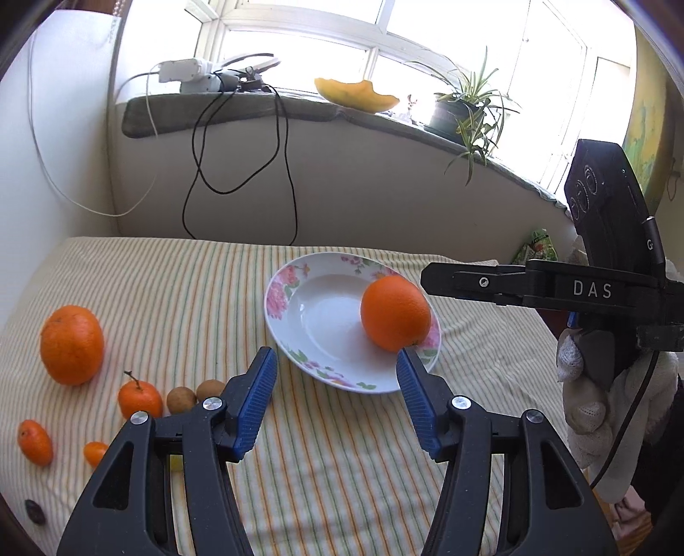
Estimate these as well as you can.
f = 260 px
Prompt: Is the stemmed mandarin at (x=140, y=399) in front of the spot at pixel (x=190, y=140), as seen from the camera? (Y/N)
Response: Y

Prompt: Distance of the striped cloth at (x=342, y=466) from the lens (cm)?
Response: 15.9 cm

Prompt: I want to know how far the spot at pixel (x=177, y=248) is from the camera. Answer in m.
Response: 0.293 m

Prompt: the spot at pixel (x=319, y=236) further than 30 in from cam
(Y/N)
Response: N

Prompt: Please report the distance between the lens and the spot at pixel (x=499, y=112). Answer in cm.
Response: 43.5 cm

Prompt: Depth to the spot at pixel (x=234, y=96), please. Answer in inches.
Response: 13.6 in

